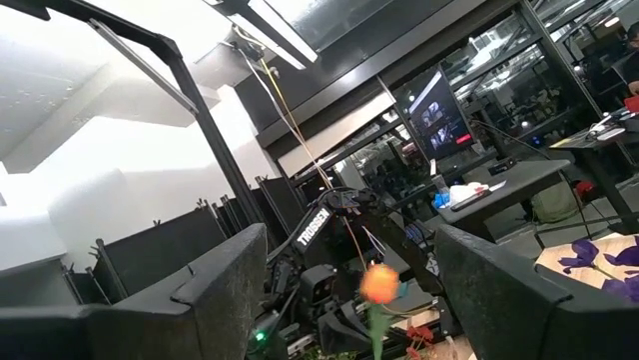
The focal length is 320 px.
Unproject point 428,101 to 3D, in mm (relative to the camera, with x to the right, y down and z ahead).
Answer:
(444, -339, 1397)

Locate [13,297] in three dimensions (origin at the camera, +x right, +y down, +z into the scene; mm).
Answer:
(-2220, 833, 2277)

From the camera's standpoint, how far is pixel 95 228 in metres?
2.733

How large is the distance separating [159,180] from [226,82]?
137.3cm

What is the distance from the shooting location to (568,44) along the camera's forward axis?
3125mm

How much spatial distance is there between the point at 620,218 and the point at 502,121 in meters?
1.528

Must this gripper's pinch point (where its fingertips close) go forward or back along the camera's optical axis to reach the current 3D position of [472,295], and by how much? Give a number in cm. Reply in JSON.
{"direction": "back", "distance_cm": 2.6}

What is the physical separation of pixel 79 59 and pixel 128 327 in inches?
121.73

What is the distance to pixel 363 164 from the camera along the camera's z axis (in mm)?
3665

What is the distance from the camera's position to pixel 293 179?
3739 millimetres

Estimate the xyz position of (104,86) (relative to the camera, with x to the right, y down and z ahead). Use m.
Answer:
(-1.802, -0.759, 2.602)

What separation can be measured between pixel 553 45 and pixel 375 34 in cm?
173.9

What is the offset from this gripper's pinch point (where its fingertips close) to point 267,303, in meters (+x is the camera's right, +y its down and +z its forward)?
(-0.105, 0.179, 0.409)

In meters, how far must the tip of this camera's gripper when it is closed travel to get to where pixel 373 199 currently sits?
0.604

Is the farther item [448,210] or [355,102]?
[355,102]

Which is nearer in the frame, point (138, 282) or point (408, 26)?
point (138, 282)

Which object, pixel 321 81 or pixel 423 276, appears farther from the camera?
pixel 321 81

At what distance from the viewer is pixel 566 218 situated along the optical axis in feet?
9.673

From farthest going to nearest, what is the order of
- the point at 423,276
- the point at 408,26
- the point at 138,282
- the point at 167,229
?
the point at 408,26 > the point at 167,229 > the point at 138,282 > the point at 423,276

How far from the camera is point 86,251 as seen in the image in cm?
272.4

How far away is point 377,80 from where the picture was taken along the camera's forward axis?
3.467 meters

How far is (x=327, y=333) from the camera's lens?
465mm

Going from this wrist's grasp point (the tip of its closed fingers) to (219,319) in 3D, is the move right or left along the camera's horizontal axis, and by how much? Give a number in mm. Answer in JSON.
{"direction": "left", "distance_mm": 33}

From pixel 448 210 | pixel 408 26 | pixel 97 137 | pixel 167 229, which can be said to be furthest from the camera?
pixel 408 26

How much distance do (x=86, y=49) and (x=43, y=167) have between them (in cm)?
125.8

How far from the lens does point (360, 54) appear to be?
11.256ft

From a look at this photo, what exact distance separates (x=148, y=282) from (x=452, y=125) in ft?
6.925
